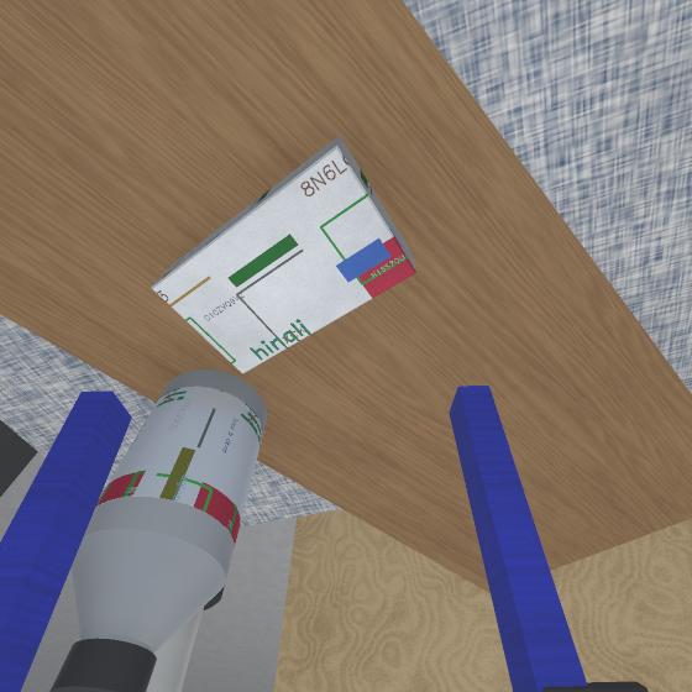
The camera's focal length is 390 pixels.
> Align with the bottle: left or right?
Should be left.
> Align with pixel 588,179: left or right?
Should be right.
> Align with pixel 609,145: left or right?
Should be right.
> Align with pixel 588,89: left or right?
Should be right.
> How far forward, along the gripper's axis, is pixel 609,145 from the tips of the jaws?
Approximately 9.0 centimeters.
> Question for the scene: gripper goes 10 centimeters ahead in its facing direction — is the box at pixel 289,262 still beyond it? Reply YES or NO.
NO
